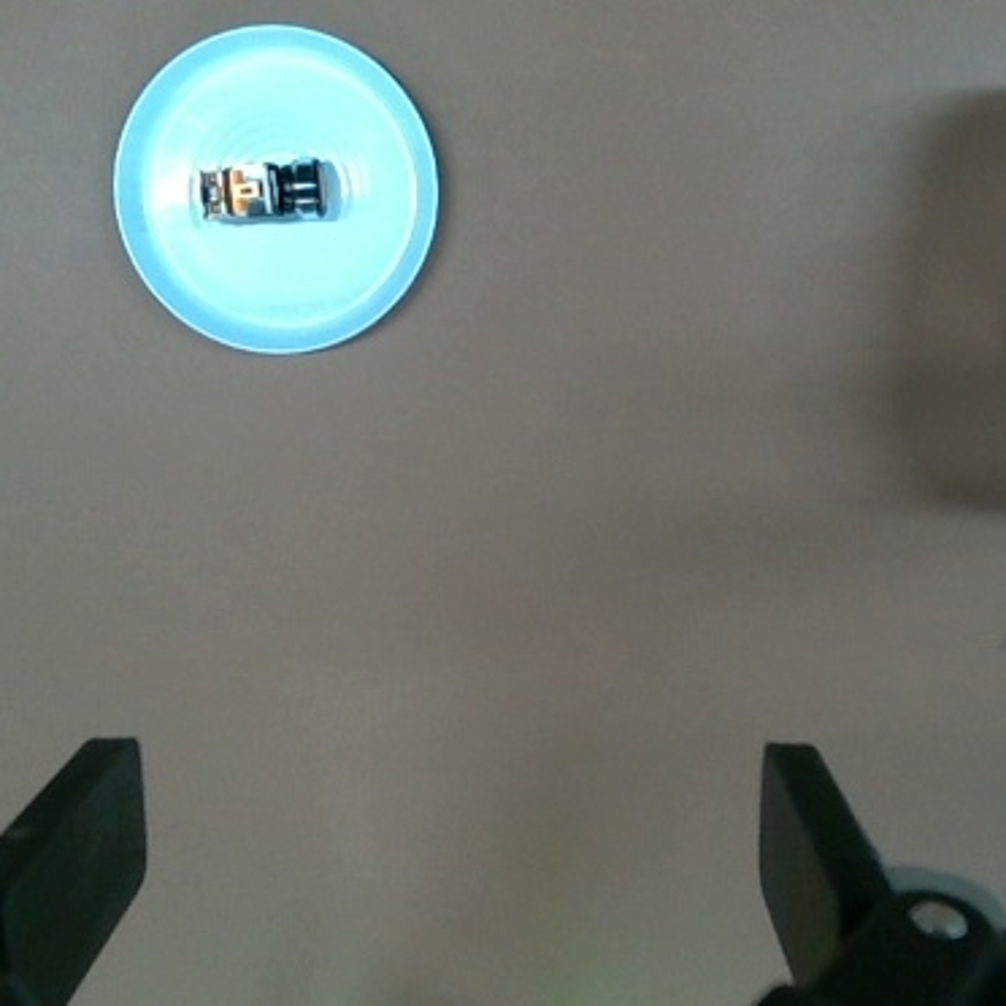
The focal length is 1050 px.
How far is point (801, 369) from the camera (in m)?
0.640
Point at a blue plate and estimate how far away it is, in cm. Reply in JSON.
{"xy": [255, 93], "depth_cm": 60.1}
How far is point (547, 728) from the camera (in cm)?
66.8
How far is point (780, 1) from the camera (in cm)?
61.0
